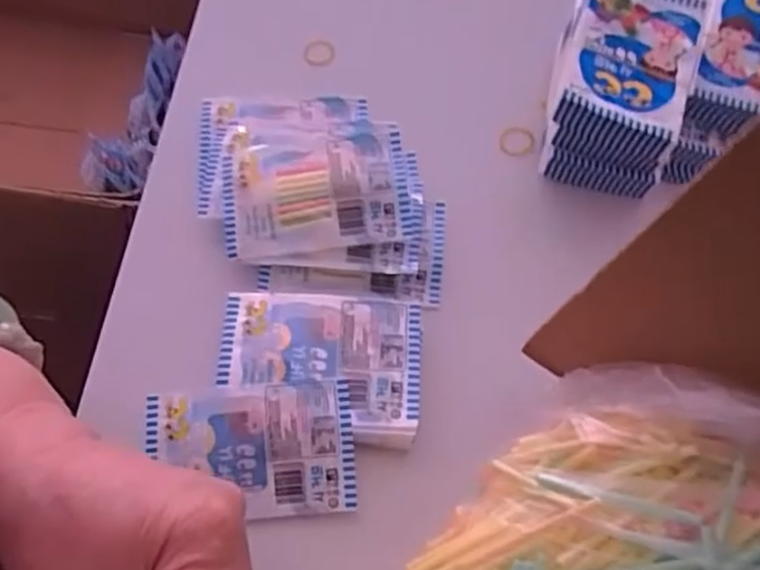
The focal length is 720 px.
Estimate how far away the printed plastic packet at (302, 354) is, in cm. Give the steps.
Edge pixels: (215, 372), (420, 372)
Actual span ≈ 10.7 cm
Span in the image = 420 - 215 = 205 px
Distance from the camera = focal length × actual span / span in the image = 720 × 10.7 / 205 = 37.6 cm
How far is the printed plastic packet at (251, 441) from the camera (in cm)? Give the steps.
Edge pixels: (145, 452), (353, 434)
Actual span ≈ 10.4 cm
Span in the image = √((353 - 145)² + (452 - 434)²) = 209 px
Distance from the camera = focal length × actual span / span in the image = 720 × 10.4 / 209 = 35.8 cm
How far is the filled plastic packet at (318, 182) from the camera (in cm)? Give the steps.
Edge pixels: (222, 193), (409, 193)
Actual span ≈ 10.6 cm
Span in the image = 409 - 222 = 187 px
Distance from the camera = focal length × actual span / span in the image = 720 × 10.6 / 187 = 40.8 cm
